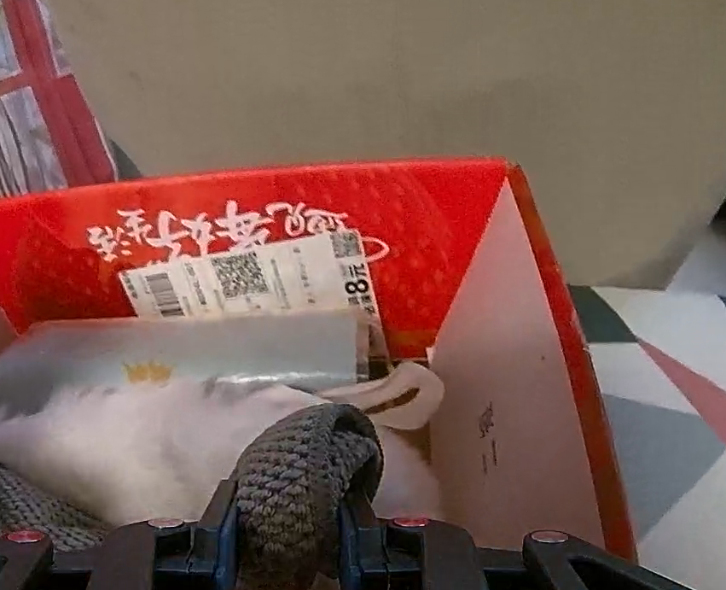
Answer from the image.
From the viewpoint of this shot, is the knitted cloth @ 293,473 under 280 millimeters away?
yes

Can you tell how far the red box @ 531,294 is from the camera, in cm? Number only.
22.4

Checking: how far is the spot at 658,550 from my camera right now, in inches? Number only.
10.0

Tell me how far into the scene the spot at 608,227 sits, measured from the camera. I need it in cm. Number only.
39.5

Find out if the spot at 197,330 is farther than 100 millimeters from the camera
yes

